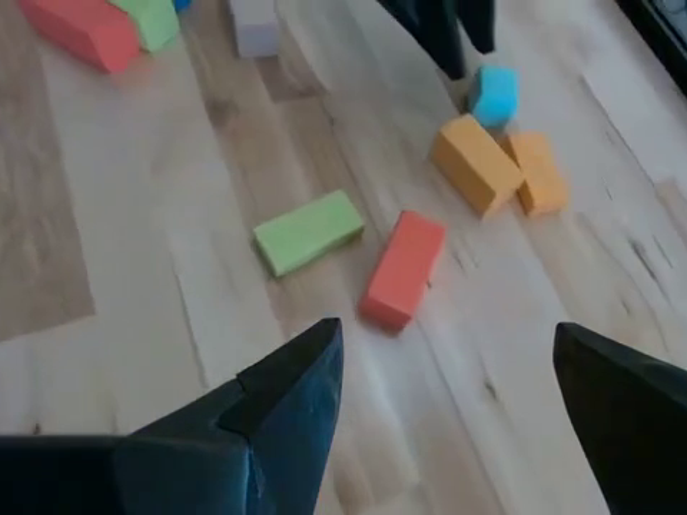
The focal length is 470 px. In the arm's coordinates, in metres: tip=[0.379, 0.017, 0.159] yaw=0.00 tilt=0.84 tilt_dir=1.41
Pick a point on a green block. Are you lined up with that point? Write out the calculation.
Green block: at (311, 229)
Going straight down, the gripper lands at: (373, 427)
Gap right in the picture ≈ -0.044 m
Gap up in the picture ≈ 0.108 m
Picture right, in the arm's axes = (cos(yaw), sin(yaw)) = (cos(0.00), sin(0.00)) = (1.000, 0.000)
Picture up, in the arm's axes = (-sin(yaw), cos(yaw)) = (0.000, 1.000)
Move = gap right × picture right + gap up × picture up = -0.044 × (1.000, 0.000) + 0.108 × (0.000, 1.000) = (-0.044, 0.108) m
New position = tip + move = (0.379, 0.017) + (-0.044, 0.108) = (0.335, 0.125) m
Distance to move = √((-0.044)² + 0.108²) = 0.117 m
Lined up (within 0.02 m)? 0.117 ≥ 0.02, so no
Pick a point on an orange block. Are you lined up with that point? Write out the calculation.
Orange block: at (394, 293)
Going straight down, the gripper lands at: (373, 427)
Gap right in the picture ≈ 0.005 m
Gap up in the picture ≈ 0.066 m
Picture right, in the arm's axes = (cos(yaw), sin(yaw)) = (cos(0.00), sin(0.00)) = (1.000, 0.000)
Picture up, in the arm's axes = (-sin(yaw), cos(yaw)) = (0.000, 1.000)
Move = gap right × picture right + gap up × picture up = 0.005 × (1.000, 0.000) + 0.066 × (0.000, 1.000) = (0.005, 0.066) m
New position = tip + move = (0.379, 0.017) + (0.005, 0.066) = (0.384, 0.083) m
Distance to move = √(0.005² + 0.066²) = 0.066 m
Lined up (within 0.02 m)? 0.066 ≥ 0.02, so no
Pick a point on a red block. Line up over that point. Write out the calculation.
Red block: at (85, 26)
Going straight down, the gripper lands at: (373, 427)
Gap right in the picture ≈ -0.192 m
Gap up in the picture ≈ 0.220 m
Picture right, in the arm's axes = (cos(yaw), sin(yaw)) = (cos(0.00), sin(0.00)) = (1.000, 0.000)
Picture up, in the arm's axes = (-sin(yaw), cos(yaw)) = (0.000, 1.000)
Move = gap right × picture right + gap up × picture up = -0.192 × (1.000, 0.000) + 0.220 × (0.000, 1.000) = (-0.192, 0.220) m
New position = tip + move = (0.379, 0.017) + (-0.192, 0.220) = (0.187, 0.237) m
Distance to move = √((-0.192)² + 0.220²) = 0.292 m
Lined up before moving (within 0.02 m)? 0.292 ≥ 0.02, so no
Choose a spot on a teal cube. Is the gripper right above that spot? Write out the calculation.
Teal cube: at (495, 85)
Going straight down, the gripper lands at: (373, 427)
Gap right in the picture ≈ 0.075 m
Gap up in the picture ≈ 0.234 m
Picture right, in the arm's axes = (cos(yaw), sin(yaw)) = (cos(0.00), sin(0.00)) = (1.000, 0.000)
Picture up, in the arm's axes = (-sin(yaw), cos(yaw)) = (0.000, 1.000)
Move = gap right × picture right + gap up × picture up = 0.075 × (1.000, 0.000) + 0.234 × (0.000, 1.000) = (0.075, 0.234) m
New position = tip + move = (0.379, 0.017) + (0.075, 0.234) = (0.454, 0.251) m
Distance to move = √(0.075² + 0.234²) = 0.246 m
Lined up (within 0.02 m)? 0.246 ≥ 0.02, so no
